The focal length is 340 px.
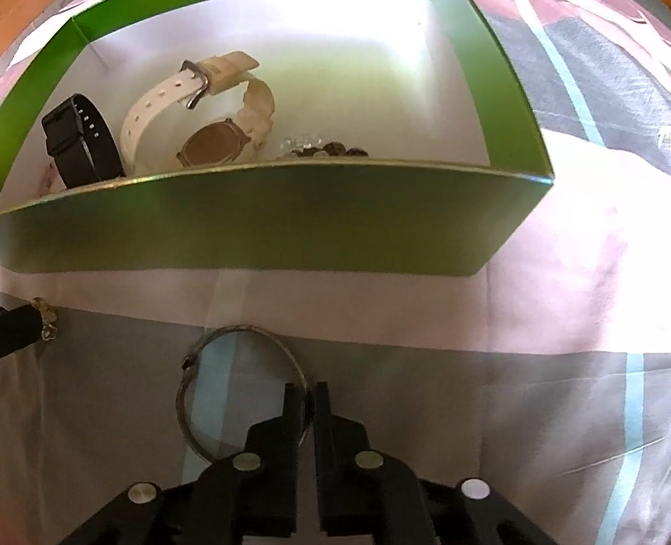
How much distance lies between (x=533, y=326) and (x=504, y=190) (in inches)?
3.23

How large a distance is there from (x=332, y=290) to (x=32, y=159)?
0.760ft

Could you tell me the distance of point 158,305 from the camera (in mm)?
145

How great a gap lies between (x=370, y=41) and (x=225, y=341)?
0.214 m

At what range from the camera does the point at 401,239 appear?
4.45 inches

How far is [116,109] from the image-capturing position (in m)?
0.198

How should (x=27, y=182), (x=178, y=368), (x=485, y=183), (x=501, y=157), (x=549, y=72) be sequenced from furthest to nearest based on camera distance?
(x=549, y=72) → (x=27, y=182) → (x=178, y=368) → (x=501, y=157) → (x=485, y=183)

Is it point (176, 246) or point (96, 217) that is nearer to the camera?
point (96, 217)

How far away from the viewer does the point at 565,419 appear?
11.7cm

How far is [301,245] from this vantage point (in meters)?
0.121

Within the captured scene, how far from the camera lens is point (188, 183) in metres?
0.082

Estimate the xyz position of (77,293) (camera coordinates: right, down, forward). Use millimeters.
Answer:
(-141, 8, 150)

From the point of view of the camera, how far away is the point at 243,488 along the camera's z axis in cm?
6.3

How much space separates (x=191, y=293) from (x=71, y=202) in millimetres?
72

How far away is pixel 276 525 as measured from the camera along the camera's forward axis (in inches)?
2.28

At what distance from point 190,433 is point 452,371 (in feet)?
0.370

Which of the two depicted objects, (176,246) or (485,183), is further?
(176,246)

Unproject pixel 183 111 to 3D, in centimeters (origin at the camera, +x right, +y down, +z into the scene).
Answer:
(-9.4, -10.5, 18.7)

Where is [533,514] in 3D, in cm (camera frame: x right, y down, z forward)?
(9.0, 10.0, 10.3)

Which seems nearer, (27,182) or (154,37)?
(27,182)

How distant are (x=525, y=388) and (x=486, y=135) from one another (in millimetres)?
103

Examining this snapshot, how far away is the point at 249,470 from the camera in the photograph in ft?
0.223

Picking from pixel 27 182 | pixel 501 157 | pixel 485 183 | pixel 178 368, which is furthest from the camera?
pixel 27 182
